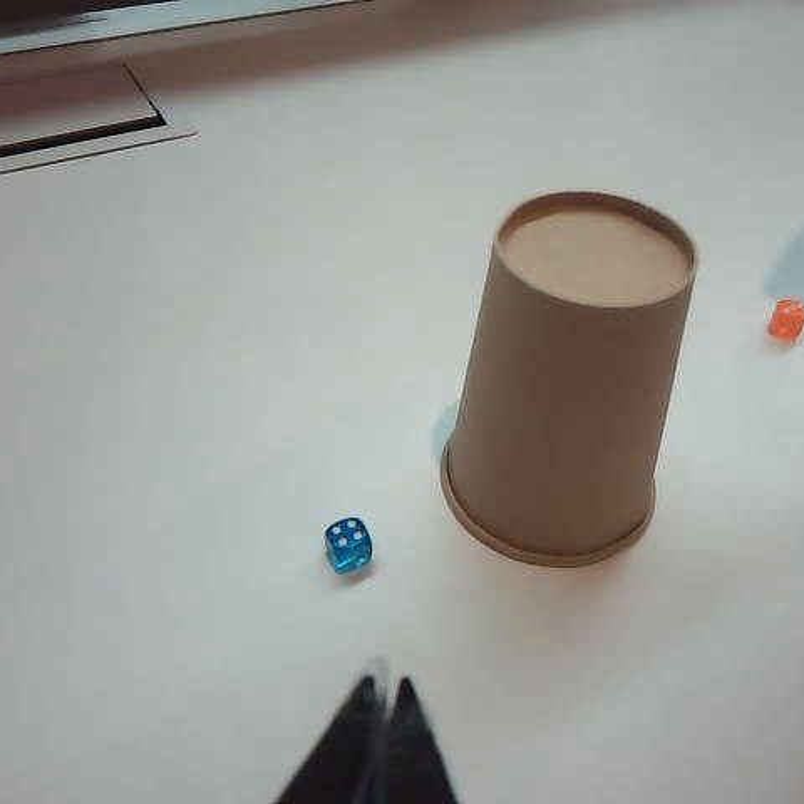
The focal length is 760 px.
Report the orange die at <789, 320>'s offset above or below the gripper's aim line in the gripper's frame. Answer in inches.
1.7 down
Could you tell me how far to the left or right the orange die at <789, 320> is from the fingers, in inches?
5.7 to the right
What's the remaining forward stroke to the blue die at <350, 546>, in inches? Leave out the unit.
4.3
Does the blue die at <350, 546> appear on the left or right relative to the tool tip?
left
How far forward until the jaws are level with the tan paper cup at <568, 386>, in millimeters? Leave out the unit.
108
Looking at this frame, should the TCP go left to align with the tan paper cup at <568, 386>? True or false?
False.
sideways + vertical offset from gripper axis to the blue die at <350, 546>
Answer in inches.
0.9 to the left, 2.6 down
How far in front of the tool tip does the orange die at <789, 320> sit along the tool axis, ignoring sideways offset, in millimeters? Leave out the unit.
229
